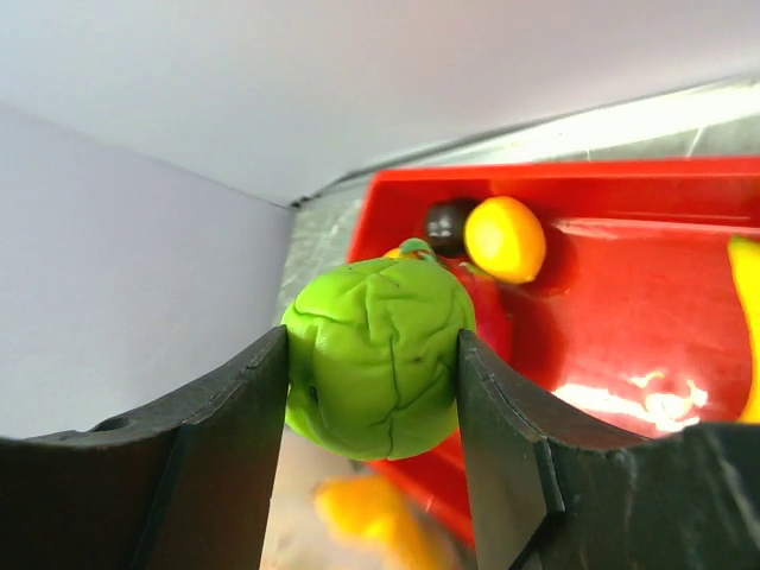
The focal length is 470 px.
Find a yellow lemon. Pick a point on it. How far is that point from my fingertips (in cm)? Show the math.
Where the fingertips would meet: pixel (372, 340), depth: about 14.9 cm
Yellow lemon: pixel (505, 240), depth: about 40.1 cm
Ahead = object depth - fingertip depth = 40.1 - 14.9 = 25.2 cm
Right of the fingertips: about 10.5 cm
Down from the fingertips: about -5.5 cm
Total distance = sqrt(ahead^2 + right^2 + down^2) = sqrt(25.2^2 + 10.5^2 + (-5.5)^2) = 27.8 cm
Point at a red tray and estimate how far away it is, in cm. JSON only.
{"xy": [632, 327], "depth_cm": 36.1}
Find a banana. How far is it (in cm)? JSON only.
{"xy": [742, 248], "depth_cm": 30.3}
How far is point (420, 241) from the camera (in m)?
0.505
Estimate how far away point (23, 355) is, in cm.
62.1
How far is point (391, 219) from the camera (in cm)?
54.1
